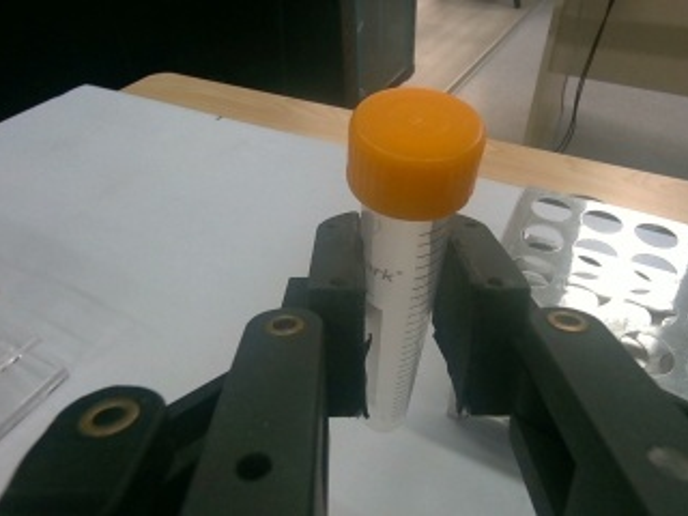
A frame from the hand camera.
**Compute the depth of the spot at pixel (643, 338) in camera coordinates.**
Maybe 16.6 cm.

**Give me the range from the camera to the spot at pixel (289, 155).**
Estimated at 41.5 cm.

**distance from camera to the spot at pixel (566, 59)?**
It's roughly 131.1 cm from the lens.

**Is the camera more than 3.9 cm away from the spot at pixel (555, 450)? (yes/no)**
yes

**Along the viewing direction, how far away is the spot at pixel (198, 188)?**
The spot at pixel (198, 188) sits about 38.6 cm away.

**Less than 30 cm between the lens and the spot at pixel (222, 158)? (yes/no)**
no

